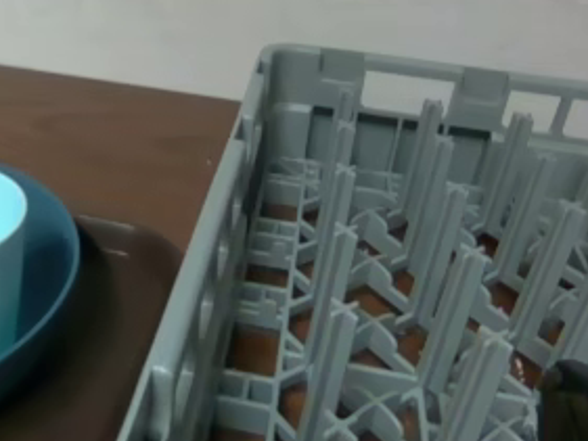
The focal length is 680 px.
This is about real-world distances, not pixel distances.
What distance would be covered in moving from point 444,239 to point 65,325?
201mm

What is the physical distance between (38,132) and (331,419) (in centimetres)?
35.6

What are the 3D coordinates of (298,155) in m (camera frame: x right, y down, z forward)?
(0.001, -0.046, 0.484)

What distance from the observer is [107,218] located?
16.81 inches

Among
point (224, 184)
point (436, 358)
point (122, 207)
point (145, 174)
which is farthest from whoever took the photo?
point (145, 174)

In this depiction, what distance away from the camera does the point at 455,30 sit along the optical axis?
560 millimetres

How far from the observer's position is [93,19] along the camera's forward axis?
22.85 inches

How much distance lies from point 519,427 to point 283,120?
0.247 m

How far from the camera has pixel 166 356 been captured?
203 millimetres

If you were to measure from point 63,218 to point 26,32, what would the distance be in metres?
0.336

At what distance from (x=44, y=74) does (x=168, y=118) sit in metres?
0.144

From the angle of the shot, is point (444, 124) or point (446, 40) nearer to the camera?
point (444, 124)

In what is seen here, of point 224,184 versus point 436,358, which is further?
point 436,358

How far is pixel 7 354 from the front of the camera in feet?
0.859

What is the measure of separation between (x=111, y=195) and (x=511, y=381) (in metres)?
0.268

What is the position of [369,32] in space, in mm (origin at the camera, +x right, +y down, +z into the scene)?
(60, -156, 566)

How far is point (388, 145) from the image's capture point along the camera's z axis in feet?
1.589

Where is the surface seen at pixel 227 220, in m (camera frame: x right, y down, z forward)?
(-0.029, 0.000, 0.281)

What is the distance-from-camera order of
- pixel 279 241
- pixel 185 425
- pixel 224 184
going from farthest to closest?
1. pixel 279 241
2. pixel 224 184
3. pixel 185 425

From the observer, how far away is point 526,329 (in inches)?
14.96

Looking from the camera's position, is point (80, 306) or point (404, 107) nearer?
point (80, 306)

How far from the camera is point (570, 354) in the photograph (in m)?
0.327

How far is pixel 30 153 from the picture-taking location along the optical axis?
484mm
